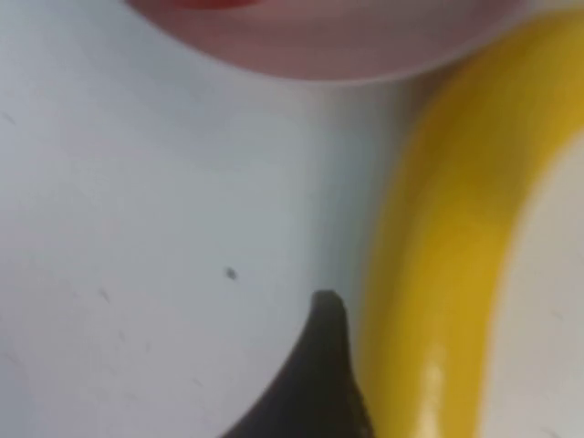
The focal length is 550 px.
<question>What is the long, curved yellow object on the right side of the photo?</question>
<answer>A banana</answer>
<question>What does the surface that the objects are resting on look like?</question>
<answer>It is a pale, whitish surface with a few small dark specks.</answer>
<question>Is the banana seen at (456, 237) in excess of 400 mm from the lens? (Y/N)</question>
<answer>N</answer>
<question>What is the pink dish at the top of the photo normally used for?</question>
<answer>Holding or serving food</answer>
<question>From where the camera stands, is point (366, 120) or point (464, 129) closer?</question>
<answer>Point (464, 129)</answer>
